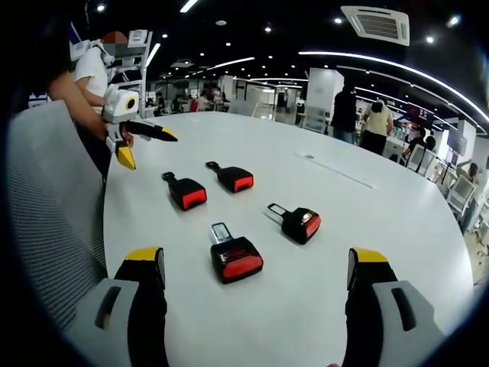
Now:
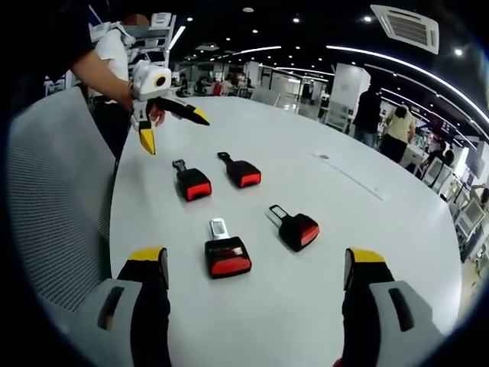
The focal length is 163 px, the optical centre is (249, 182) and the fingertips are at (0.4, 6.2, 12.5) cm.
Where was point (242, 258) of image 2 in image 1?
[253, 256]
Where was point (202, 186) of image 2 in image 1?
[196, 193]
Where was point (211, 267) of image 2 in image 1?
[221, 270]
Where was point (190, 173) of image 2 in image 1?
[182, 183]
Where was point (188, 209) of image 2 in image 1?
[185, 218]
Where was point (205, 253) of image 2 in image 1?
[213, 257]
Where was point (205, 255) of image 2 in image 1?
[213, 260]
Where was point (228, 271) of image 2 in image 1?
[240, 273]
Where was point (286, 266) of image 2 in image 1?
[296, 259]
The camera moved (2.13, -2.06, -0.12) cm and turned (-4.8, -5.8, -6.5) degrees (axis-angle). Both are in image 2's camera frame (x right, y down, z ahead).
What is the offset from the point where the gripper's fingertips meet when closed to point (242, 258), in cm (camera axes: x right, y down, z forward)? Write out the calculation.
In image 1: (253, 256)
Lens distortion: small
With the camera's turn undone = (253, 256) rotated by (4.8, 5.8, 6.5) degrees = (262, 241)
Shift in x = 262 - 242 = 20 px
Pixels from centre = 262 - 249 = 13 px
Depth = (focal length * move right - pixels from centre * move ahead) / shift = (163 * 2.13 - 13 * (-0.12)) / 20 = (347.19 - (-1.56)) / 20 = 348.75 / 20 = 17.4 cm
Right of the camera: about -0.8 cm
Down from the camera: about 8.8 cm
From the fingertips = (right, down, depth) - fingertips = (-0.8, 8.8, 17.4) - (0.4, 6.2, 12.5) = (-1.2, 2.6, 4.9) cm
Between the fingers? no
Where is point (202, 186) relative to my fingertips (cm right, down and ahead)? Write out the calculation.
In image 1: (196, 193)
Lens distortion: small
With the camera's turn undone = (196, 193) rotated by (4.8, 5.8, 6.5) degrees = (214, 174)
Shift in x = 214 - 202 = 12 px
Pixels from centre = 214 - 249 = -35 px
Depth = (focal length * move right - pixels from centre * move ahead) / shift = (163 * 2.13 - (-35) * (-0.12)) / 12 = (347.19 - 4.2) / 12 = 342.99 / 12 = 28.6 cm
Right of the camera: about -8.6 cm
Down from the camera: about 0.7 cm
From the fingertips = (right, down, depth) - fingertips = (-8.6, 0.7, 28.6) - (0.4, 6.2, 12.5) = (-9.0, -5.5, 16.1) cm
Between the fingers? no
